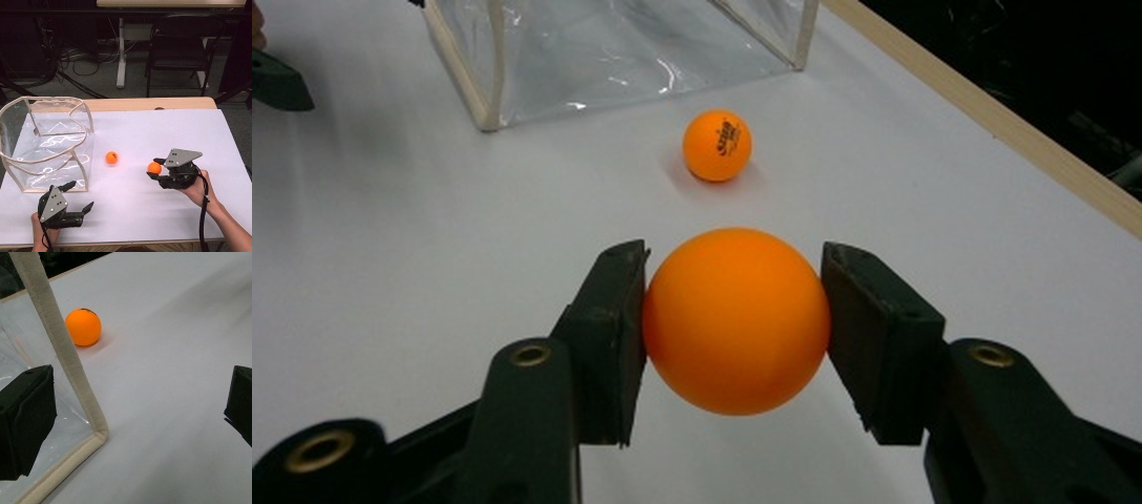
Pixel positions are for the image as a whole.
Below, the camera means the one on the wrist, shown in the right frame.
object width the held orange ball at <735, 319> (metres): 0.04
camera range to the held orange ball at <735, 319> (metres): 0.08
